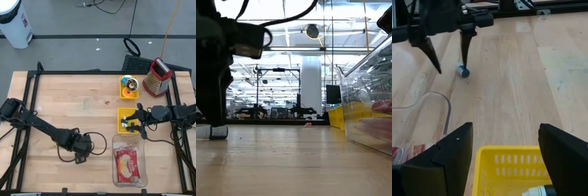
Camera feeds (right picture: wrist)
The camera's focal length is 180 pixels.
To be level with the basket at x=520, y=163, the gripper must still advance 7 cm.
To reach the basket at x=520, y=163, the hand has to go right.
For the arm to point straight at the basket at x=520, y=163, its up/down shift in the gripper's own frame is 8 cm down.
